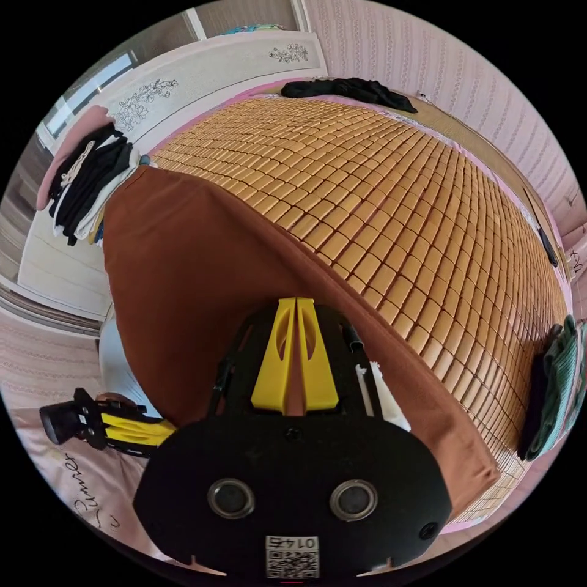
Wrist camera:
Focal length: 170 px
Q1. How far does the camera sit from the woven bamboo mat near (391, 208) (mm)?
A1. about 247 millimetres

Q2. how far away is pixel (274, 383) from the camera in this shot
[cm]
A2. about 6.5 centimetres

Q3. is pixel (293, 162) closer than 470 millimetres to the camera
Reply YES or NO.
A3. YES

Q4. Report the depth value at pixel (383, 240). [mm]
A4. about 231 millimetres

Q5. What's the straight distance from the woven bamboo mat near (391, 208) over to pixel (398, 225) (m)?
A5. about 0.040 metres

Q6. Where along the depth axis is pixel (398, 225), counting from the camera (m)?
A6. about 0.237 metres

